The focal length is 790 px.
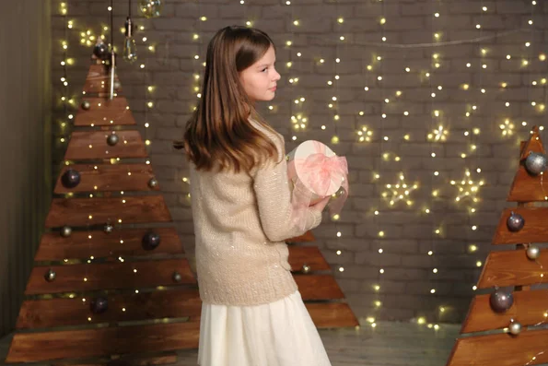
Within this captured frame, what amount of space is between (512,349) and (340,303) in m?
1.16

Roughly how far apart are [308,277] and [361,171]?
2.25 feet

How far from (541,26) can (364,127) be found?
43.3 inches

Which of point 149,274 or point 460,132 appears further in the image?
point 460,132

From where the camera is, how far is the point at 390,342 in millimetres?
4090

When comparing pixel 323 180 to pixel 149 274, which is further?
pixel 149 274

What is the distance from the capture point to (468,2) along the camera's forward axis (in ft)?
14.2

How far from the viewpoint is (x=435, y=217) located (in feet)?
14.5

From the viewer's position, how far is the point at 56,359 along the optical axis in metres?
3.60

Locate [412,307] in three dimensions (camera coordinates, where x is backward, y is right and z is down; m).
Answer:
(-4.48, 0.79, 0.71)

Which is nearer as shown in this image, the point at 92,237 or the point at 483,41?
the point at 92,237

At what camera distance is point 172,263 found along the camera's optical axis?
3689 millimetres

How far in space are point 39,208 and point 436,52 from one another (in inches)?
94.4

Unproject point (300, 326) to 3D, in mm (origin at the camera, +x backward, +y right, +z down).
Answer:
(-2244, 76, 410)

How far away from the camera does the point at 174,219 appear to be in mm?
4527

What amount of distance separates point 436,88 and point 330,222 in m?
0.95

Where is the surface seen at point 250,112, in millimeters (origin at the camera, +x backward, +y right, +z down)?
(-2248, -68, -200)

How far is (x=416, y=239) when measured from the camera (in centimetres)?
442

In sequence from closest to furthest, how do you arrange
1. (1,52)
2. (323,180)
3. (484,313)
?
1. (323,180)
2. (484,313)
3. (1,52)

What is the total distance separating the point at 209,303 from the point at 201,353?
15cm

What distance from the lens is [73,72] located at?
449 cm

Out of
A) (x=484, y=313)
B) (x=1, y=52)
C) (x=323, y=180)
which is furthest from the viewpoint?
(x=1, y=52)

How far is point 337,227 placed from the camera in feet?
14.6
